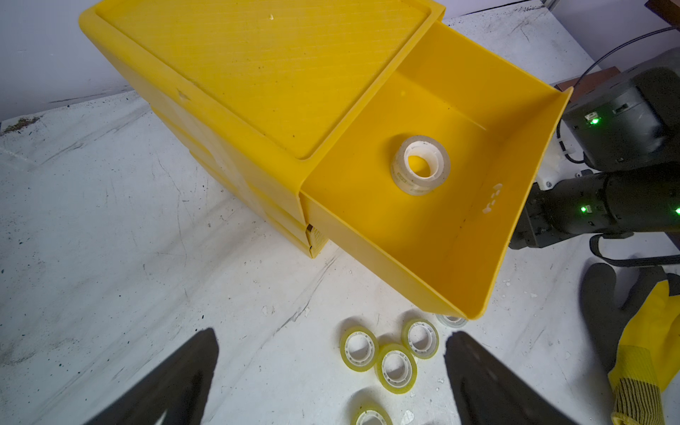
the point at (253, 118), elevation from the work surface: 22 cm
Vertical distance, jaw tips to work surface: 24 cm
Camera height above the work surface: 34 cm
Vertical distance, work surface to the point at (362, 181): 15 cm
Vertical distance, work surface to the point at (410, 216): 15 cm
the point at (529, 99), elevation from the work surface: 19 cm
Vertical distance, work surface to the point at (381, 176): 15 cm
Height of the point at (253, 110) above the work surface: 22 cm
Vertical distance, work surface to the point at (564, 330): 0 cm
